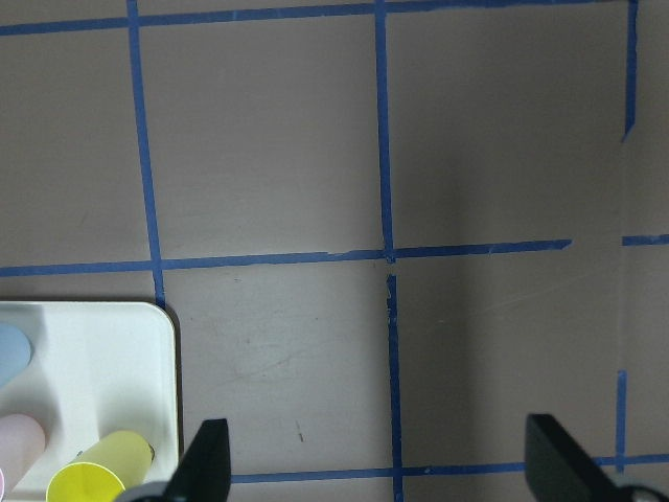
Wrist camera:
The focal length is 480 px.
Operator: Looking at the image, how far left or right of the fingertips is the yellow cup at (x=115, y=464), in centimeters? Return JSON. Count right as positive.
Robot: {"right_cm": -22.2}
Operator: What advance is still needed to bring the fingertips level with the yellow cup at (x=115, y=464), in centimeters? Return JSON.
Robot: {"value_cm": 27.2}
